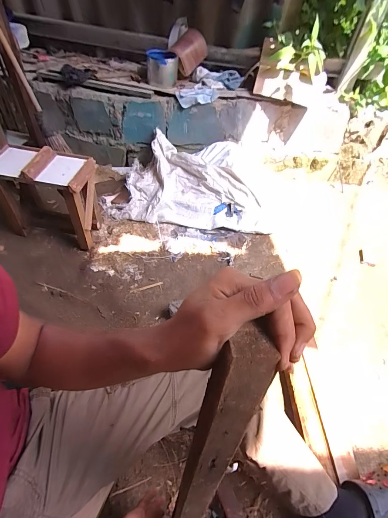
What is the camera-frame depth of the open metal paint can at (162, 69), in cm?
137.7
